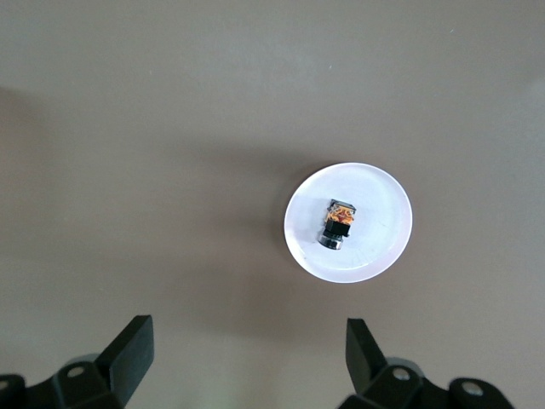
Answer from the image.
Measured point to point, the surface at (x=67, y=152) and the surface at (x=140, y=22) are 211 mm apart.
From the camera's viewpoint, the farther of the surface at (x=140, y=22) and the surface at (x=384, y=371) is the surface at (x=140, y=22).
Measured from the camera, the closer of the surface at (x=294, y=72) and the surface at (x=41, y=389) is the surface at (x=41, y=389).
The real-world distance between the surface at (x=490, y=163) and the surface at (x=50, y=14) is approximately 628 mm.
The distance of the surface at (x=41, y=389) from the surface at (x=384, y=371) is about 112 mm.
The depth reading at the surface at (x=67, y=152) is 474 mm.
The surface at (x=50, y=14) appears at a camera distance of 422 mm.
